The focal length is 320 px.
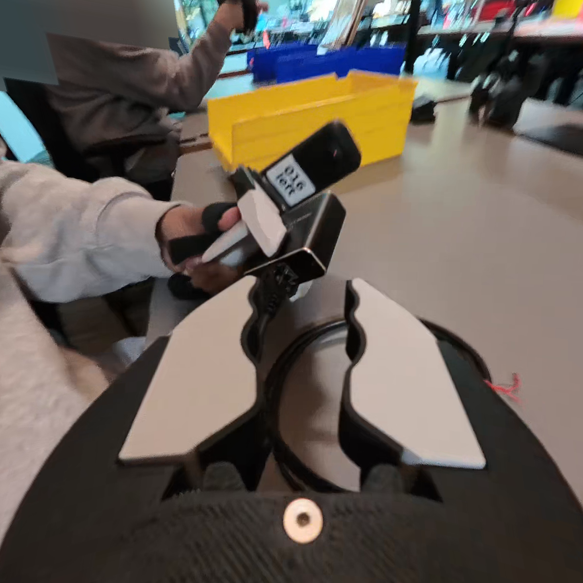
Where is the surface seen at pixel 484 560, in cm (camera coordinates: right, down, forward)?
(2.8, 3.9, 4.4)

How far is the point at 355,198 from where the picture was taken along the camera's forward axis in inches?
17.20

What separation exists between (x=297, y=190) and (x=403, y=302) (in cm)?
14.2

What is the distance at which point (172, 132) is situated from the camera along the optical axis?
1.089 m

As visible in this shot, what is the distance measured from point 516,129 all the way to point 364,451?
701 millimetres

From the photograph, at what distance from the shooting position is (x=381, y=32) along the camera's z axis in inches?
143.97

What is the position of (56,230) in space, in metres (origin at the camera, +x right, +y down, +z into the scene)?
(-0.222, -0.057, 0.318)

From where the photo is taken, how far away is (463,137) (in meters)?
0.560

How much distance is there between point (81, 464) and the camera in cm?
6.3

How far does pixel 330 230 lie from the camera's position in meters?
0.186

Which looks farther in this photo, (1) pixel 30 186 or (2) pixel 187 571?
(1) pixel 30 186

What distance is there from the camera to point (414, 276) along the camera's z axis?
296mm

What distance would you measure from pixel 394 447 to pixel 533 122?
746mm

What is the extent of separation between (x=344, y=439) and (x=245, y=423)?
0.98 inches

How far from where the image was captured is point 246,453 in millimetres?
74

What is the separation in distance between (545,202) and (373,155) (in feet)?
0.820

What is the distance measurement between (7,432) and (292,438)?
0.182 metres

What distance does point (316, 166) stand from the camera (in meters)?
0.286

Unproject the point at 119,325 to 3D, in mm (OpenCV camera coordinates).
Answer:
(-716, 143, 1384)
